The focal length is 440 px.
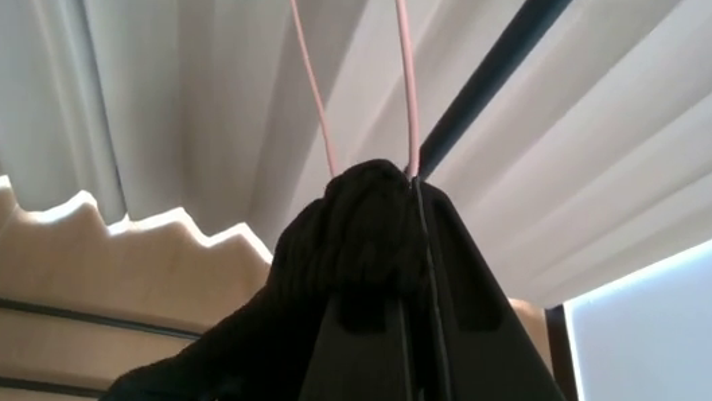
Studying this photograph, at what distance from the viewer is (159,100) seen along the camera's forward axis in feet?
2.867

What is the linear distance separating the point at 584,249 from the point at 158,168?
1131 millimetres

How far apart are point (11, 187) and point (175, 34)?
671 millimetres

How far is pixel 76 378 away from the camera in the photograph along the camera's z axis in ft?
3.334

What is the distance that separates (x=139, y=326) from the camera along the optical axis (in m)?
1.115

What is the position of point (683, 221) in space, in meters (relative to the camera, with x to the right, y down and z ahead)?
(0.811, 0.051, 1.033)

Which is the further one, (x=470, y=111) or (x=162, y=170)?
(x=162, y=170)

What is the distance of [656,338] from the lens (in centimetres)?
113.4

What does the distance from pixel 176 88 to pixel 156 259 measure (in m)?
0.574

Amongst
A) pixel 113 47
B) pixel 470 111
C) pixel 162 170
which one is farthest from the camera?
pixel 162 170

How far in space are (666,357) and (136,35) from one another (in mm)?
1420

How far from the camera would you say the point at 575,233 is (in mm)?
1108

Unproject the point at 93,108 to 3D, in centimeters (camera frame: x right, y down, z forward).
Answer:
(-50.0, -17.6, 84.7)

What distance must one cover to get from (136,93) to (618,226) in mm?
1140

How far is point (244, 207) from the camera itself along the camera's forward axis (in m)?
1.209

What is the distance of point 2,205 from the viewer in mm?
1163

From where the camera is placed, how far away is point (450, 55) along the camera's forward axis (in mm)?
730

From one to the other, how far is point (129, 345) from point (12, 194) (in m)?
0.476

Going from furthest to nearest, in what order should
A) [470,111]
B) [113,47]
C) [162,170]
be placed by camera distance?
[162,170] → [113,47] → [470,111]

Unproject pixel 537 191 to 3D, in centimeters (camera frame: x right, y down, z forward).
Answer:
(41.3, -1.9, 96.9)

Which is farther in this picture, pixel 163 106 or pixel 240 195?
pixel 240 195

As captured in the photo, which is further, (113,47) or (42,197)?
(42,197)

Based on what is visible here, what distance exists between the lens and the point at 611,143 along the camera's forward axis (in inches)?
32.41
